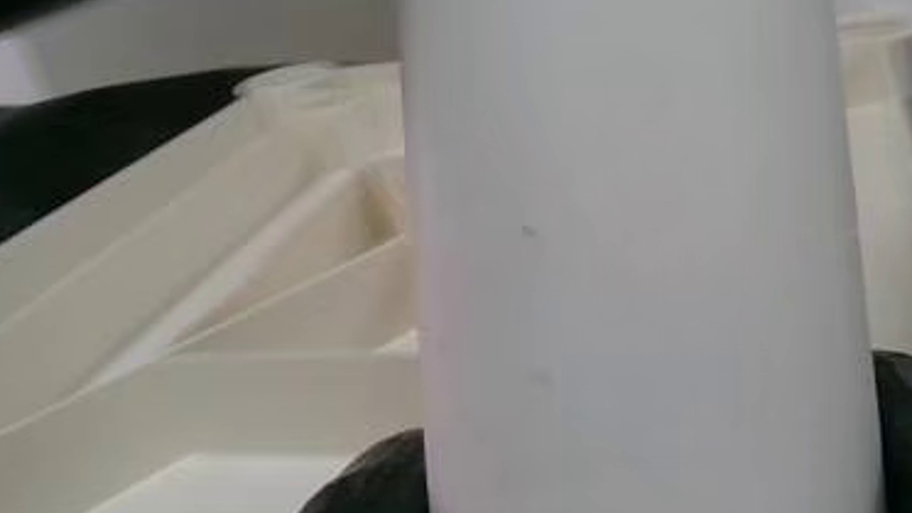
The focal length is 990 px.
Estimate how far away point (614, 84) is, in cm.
7.0
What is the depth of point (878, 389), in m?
0.08
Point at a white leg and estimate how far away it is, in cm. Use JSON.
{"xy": [650, 425], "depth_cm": 6.7}
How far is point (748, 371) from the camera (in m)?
0.07
